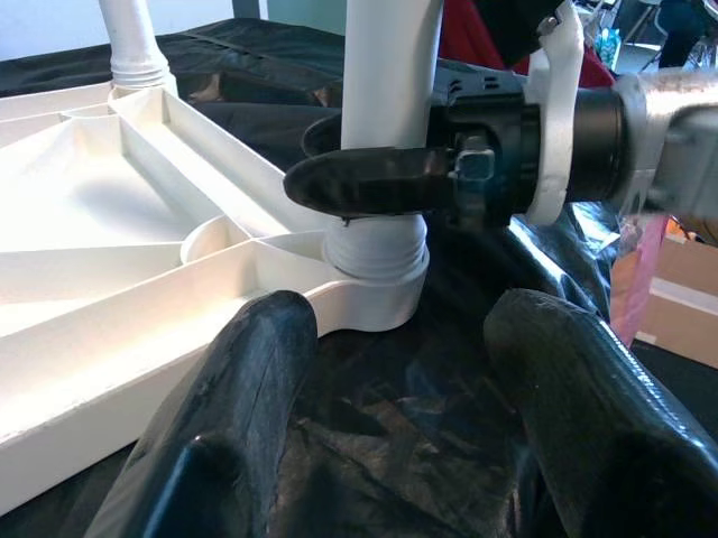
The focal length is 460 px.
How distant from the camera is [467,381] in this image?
0.189m

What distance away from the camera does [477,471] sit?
0.527 feet

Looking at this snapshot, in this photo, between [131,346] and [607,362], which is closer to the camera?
[607,362]

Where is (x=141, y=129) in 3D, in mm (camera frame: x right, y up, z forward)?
(-171, 108, 346)

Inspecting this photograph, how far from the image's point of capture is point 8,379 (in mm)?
149

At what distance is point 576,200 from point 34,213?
0.279m

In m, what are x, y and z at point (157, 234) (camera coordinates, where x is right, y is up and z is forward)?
(-0.111, 0.019, 0.244)

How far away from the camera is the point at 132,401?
5.71 inches

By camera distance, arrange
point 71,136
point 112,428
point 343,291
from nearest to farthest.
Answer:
point 112,428 < point 343,291 < point 71,136

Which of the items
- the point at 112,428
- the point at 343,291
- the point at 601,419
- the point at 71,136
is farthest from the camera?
the point at 71,136

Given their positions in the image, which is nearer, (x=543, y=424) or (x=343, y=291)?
(x=543, y=424)

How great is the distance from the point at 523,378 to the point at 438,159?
9.8cm

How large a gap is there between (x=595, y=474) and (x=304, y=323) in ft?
0.180

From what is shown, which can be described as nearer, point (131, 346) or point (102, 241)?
point (131, 346)

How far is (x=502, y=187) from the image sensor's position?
0.545 ft

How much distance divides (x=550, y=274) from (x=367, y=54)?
13.9 centimetres

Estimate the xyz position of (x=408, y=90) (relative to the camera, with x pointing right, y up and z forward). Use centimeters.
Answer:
(1.6, 6.6, 16.6)

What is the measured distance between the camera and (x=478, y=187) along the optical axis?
0.164 meters

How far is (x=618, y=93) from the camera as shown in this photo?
17.0 centimetres

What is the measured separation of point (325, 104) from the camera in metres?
0.408

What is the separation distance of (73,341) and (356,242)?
0.366 ft

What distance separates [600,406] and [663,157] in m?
0.143

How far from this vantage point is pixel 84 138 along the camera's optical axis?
0.313 meters
